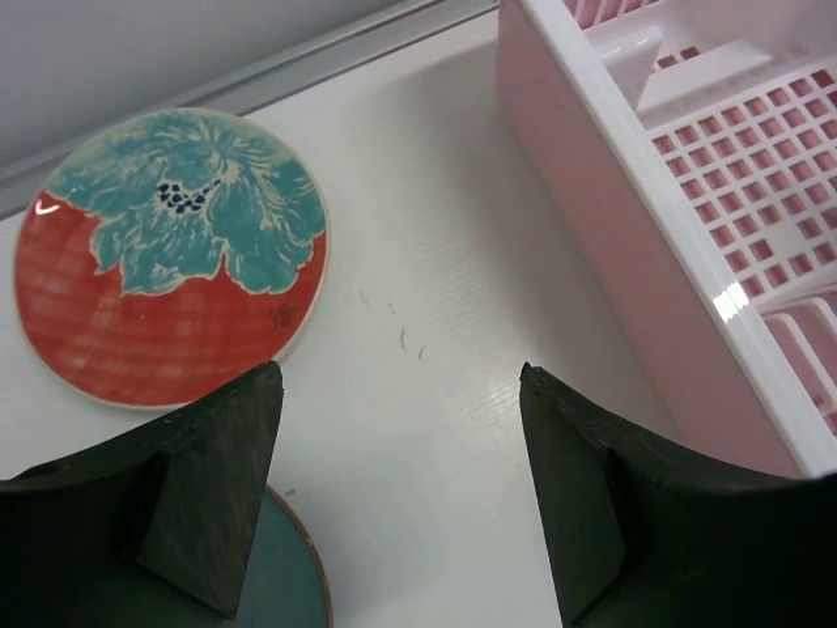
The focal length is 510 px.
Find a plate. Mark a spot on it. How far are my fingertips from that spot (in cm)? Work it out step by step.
Where the fingertips would meet: at (400, 378), depth: about 14.9 cm
Plate: at (170, 258), depth: about 36.1 cm
Ahead = object depth - fingertip depth = 36.1 - 14.9 = 21.2 cm
Right of the fingertips: about -17.2 cm
Down from the fingertips: about -5.8 cm
Straight-line distance = sqrt(ahead^2 + right^2 + down^2) = sqrt(21.2^2 + (-17.2)^2 + (-5.8)^2) = 27.9 cm
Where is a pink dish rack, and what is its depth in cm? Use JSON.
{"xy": [675, 121], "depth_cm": 37.9}
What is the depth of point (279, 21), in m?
0.413
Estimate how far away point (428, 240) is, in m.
0.372
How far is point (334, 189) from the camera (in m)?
0.384
